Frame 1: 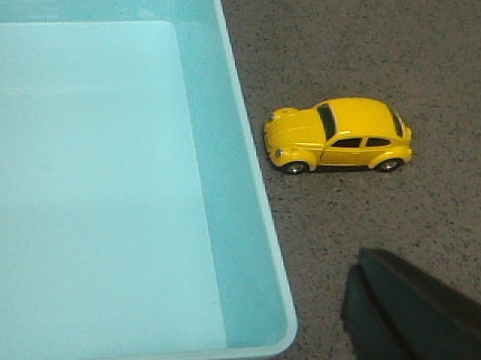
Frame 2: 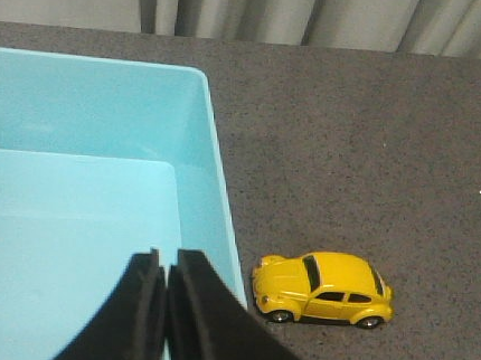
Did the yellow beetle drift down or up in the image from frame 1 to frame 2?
down
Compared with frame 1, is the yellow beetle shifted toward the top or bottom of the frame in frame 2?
bottom
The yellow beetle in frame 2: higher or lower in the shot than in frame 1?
lower
